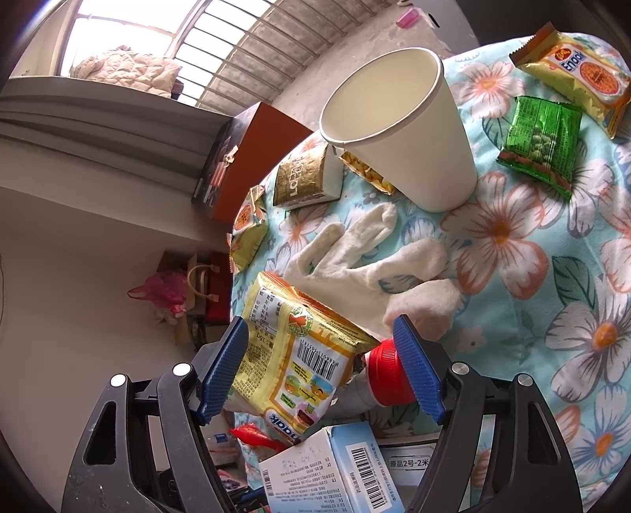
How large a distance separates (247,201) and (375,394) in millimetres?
279

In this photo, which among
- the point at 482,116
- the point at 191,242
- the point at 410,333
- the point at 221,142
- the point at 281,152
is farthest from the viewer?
the point at 191,242

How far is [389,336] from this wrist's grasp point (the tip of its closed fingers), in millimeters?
44

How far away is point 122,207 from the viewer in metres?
0.811

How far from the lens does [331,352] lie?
108 millimetres

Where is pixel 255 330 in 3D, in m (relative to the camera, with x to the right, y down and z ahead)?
(-0.043, 0.046, 0.147)

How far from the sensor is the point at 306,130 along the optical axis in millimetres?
809

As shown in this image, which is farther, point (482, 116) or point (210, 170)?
point (210, 170)

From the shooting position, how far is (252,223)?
0.277 meters

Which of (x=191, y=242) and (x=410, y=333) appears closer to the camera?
(x=410, y=333)

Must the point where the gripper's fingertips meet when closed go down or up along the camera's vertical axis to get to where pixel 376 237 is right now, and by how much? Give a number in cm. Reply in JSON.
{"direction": "up", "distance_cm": 5.1}

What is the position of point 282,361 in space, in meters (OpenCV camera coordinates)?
(-0.023, 0.059, 0.130)

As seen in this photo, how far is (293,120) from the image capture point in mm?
770

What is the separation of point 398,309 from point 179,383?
0.361 feet

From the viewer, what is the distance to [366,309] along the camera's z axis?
0.155m

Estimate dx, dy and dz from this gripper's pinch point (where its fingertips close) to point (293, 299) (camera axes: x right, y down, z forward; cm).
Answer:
(-1.7, -1.4, 0.5)

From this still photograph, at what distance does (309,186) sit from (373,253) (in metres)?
0.087

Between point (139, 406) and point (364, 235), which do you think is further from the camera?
point (364, 235)

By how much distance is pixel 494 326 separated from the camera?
0.341ft

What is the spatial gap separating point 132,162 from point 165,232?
417 millimetres

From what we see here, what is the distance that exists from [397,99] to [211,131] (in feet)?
4.008

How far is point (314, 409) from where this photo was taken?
108mm

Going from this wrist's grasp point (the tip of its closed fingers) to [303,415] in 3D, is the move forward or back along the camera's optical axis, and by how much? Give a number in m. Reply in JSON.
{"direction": "back", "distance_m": 0.019}

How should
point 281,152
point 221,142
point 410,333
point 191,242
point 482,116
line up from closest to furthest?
point 410,333, point 482,116, point 281,152, point 221,142, point 191,242

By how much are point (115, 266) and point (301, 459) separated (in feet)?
4.673

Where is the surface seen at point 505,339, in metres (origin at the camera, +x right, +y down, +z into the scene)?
(0.099, 0.043, 0.098)

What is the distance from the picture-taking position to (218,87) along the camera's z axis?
60.92 inches
